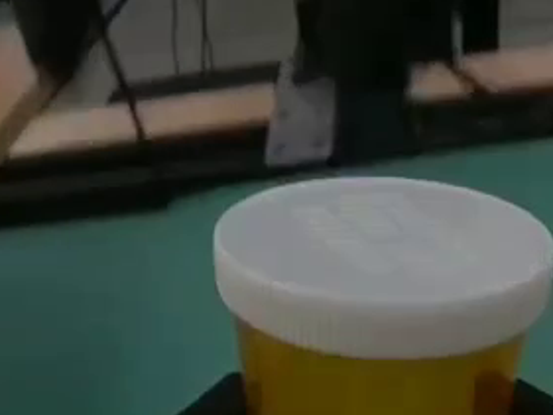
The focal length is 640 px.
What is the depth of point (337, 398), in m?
0.08
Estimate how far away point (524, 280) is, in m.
0.07
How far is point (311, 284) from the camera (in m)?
0.07
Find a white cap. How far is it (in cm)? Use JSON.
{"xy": [380, 268], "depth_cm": 7.3}
